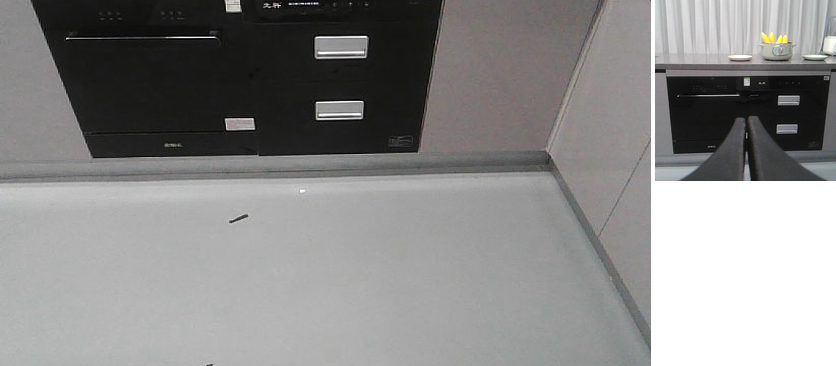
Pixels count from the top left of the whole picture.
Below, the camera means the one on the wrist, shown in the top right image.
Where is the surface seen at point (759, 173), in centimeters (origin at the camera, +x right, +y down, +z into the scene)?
(0.5, 2.7, 6.4)

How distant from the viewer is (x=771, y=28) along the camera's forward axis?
1.843 m

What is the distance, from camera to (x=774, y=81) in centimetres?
137.1

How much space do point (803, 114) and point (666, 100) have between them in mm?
1006

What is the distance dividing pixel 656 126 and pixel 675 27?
3.170 feet

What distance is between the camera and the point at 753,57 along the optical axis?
5.322 ft

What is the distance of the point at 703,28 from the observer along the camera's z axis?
5.997ft

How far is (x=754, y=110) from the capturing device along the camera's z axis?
142.9 cm

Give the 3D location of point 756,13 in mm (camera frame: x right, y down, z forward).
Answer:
(108, -741, 1809)

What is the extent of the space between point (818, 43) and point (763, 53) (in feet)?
2.546

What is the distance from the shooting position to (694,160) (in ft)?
5.006

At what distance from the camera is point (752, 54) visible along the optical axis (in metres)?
1.894

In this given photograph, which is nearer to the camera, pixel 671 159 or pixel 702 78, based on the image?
pixel 702 78

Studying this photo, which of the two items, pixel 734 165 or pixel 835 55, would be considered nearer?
pixel 734 165

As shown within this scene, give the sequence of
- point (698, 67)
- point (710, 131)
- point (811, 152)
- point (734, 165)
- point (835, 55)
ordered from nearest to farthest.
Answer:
point (734, 165) → point (698, 67) → point (710, 131) → point (811, 152) → point (835, 55)

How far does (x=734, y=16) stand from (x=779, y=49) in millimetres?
692

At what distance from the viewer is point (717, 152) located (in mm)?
77
